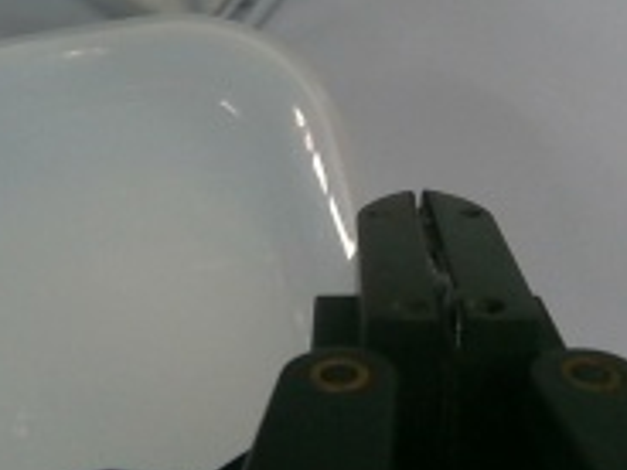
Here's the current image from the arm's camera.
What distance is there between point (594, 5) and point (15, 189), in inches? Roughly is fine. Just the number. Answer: 6
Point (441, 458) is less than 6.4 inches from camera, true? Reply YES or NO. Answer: YES
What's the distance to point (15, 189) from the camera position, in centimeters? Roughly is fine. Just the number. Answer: 19
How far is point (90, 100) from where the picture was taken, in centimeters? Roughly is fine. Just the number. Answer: 19
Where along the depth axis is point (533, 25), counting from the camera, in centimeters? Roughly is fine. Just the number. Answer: 19
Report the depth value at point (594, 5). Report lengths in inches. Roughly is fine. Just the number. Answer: 7
